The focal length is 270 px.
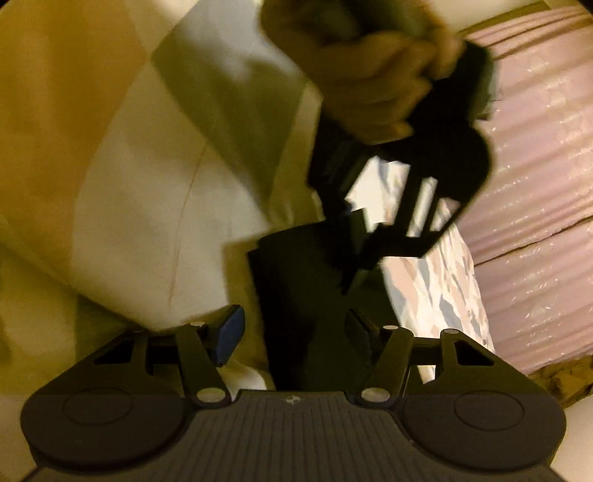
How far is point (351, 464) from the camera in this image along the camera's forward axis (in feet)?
0.119

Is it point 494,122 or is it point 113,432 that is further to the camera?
point 494,122

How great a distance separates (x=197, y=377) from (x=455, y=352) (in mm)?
80

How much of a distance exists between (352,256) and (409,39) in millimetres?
137

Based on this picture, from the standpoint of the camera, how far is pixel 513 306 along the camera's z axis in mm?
1529

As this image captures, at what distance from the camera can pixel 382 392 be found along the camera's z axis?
0.057m

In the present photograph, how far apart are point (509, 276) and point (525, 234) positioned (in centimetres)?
32.4

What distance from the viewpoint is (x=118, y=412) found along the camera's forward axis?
0.043 metres

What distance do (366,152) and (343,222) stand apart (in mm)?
51

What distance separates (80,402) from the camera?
4.2 cm

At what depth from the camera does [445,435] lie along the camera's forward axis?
39 mm

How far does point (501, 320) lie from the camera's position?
160.8 cm

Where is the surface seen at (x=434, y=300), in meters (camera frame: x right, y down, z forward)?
(0.258, 0.095, 0.455)

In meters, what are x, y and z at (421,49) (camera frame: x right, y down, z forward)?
(0.056, -0.087, 0.088)

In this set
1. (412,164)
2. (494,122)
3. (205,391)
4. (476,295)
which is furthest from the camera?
(494,122)

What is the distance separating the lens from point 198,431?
0.142 feet

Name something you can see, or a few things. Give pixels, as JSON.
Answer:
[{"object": "pink ribbed cover", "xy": [537, 167]}]

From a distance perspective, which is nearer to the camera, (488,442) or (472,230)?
(488,442)
